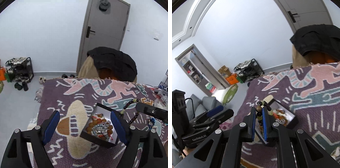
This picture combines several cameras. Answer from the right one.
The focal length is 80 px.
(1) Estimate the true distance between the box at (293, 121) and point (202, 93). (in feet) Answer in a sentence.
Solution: The distance of the box at (293, 121) from point (202, 93) is about 8.0 feet.
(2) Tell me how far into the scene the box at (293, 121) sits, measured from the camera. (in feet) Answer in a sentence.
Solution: The distance from the camera to the box at (293, 121) is 0.6 feet.
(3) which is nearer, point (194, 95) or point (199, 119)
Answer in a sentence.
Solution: For point (194, 95) versus point (199, 119), closer to the camera is point (199, 119).
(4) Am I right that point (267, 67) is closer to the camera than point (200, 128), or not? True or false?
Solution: False
